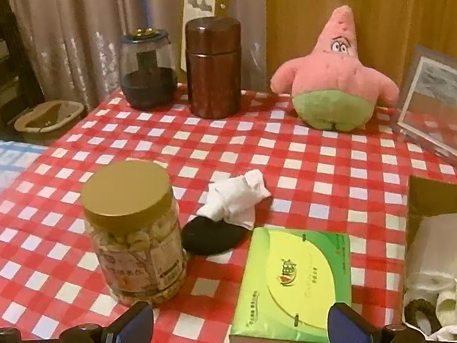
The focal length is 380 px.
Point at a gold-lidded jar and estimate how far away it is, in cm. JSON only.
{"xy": [134, 234], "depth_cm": 33.9}
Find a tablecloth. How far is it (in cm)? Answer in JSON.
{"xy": [292, 153], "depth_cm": 63.0}
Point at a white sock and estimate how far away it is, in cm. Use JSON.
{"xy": [237, 201], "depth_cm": 46.7}
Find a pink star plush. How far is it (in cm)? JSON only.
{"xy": [335, 78], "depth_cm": 61.3}
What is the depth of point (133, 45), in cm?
69.2
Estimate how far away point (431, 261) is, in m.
0.363
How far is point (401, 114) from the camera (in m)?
0.650
